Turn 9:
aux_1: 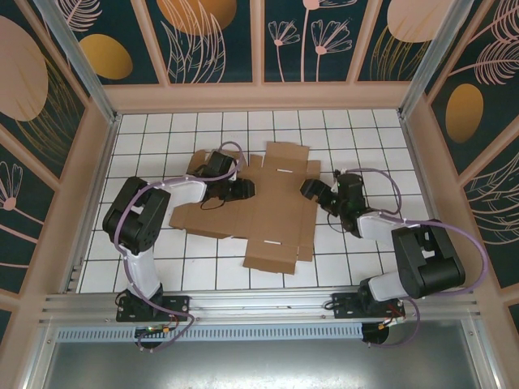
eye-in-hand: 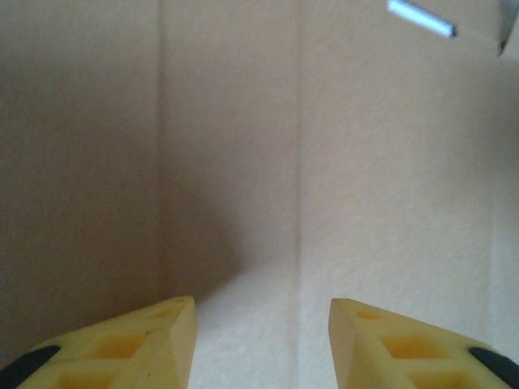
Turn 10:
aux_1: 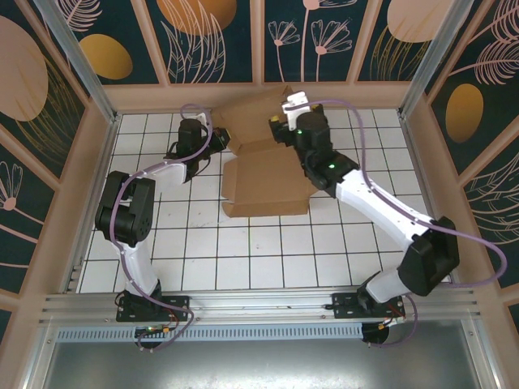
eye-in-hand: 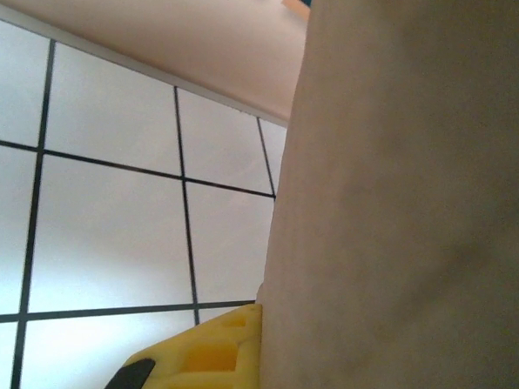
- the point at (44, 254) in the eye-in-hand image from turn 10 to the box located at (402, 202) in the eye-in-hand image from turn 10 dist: 8 inches
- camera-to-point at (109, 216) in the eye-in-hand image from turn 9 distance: 4 inches
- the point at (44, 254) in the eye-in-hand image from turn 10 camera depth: 8 inches
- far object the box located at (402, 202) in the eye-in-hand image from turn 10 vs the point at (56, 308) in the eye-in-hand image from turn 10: the point at (56, 308) in the eye-in-hand image from turn 10
